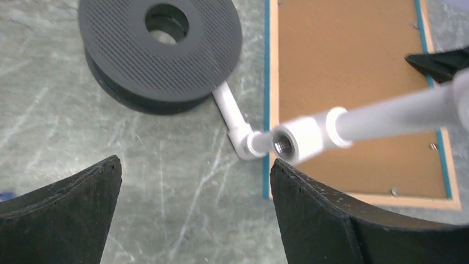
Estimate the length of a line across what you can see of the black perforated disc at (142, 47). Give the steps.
Physical size ≈ 18.9 cm
Edge pixels: (84, 47), (240, 47)
Size in the image = 240 - 84 = 156 px
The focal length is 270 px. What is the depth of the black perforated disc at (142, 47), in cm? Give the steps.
Distance = focal length * physical size / size in the image = 270 * 18.9 / 156 = 32.7 cm
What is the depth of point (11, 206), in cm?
7.9
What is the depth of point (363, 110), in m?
0.20
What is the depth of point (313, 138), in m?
0.22
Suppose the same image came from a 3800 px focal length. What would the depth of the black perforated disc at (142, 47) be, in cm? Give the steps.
Distance = focal length * physical size / size in the image = 3800 * 18.9 / 156 = 460.4 cm
